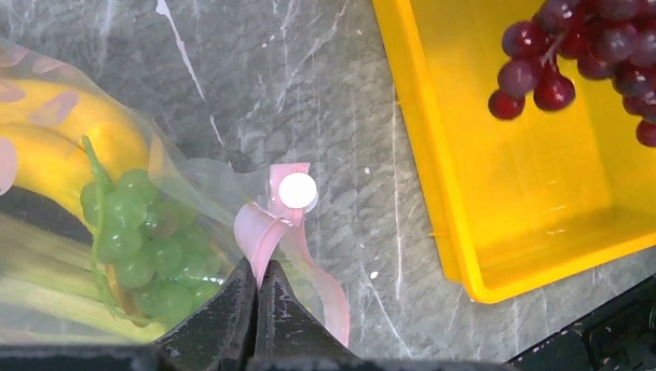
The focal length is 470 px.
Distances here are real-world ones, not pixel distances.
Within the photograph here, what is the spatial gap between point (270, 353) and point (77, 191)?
20.0cm

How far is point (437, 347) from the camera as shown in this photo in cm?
43.7

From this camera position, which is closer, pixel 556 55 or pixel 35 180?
pixel 35 180

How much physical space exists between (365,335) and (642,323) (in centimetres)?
30.6

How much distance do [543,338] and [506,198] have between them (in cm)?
14.5

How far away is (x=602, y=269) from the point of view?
515 mm

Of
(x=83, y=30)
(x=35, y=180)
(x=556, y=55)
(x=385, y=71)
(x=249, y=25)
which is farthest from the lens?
(x=385, y=71)

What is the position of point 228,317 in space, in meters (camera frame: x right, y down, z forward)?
(-0.020, 0.027, 0.091)

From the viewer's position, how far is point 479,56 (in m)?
0.49

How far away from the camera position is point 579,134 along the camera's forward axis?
1.717 feet

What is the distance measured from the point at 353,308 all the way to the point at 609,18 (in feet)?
0.92

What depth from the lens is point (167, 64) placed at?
0.39 metres

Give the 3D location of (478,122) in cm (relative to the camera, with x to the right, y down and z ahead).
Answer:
(14.7, -6.2, 48.1)

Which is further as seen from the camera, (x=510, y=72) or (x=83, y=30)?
(x=83, y=30)

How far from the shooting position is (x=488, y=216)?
0.47 metres

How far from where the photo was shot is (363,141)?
0.44 metres

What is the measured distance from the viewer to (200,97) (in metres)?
0.39

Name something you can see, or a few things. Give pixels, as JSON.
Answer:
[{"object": "pink zipper", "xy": [271, 234]}]
